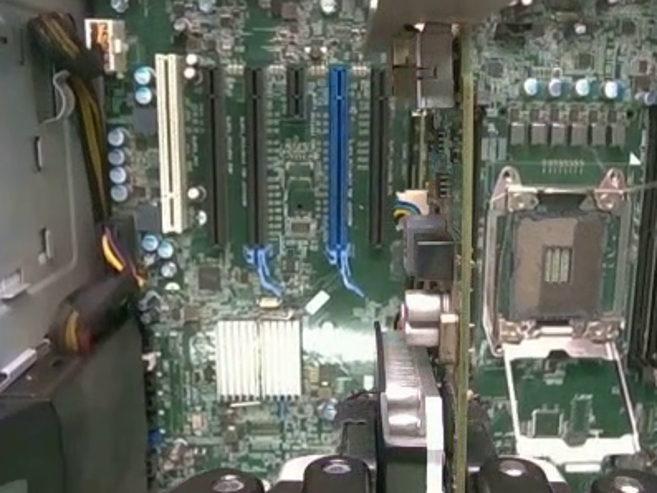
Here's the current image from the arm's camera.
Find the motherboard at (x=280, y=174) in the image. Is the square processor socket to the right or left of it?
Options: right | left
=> right
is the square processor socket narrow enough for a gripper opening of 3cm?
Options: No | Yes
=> No
